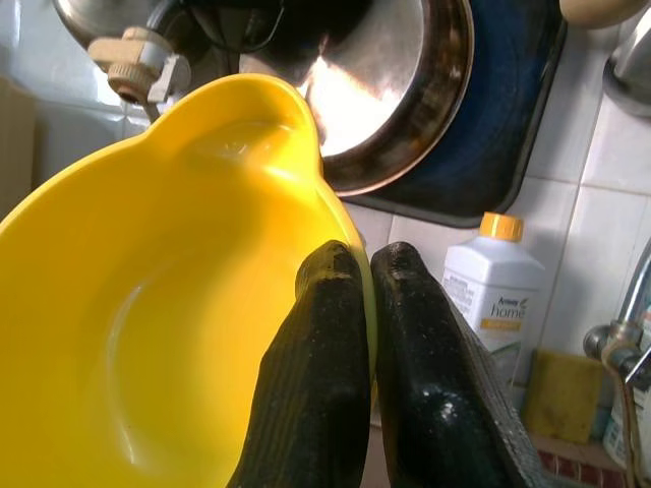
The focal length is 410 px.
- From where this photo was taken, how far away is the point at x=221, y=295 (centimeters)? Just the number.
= 15
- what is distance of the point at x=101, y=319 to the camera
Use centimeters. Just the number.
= 14
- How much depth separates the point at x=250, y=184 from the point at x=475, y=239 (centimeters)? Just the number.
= 28
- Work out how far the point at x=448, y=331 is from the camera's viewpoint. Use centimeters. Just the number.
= 6
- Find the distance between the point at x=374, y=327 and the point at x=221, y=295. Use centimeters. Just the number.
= 9
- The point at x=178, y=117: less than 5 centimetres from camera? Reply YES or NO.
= NO.
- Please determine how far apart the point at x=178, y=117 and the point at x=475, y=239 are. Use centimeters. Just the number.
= 36
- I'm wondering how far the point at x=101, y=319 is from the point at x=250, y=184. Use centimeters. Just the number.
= 7
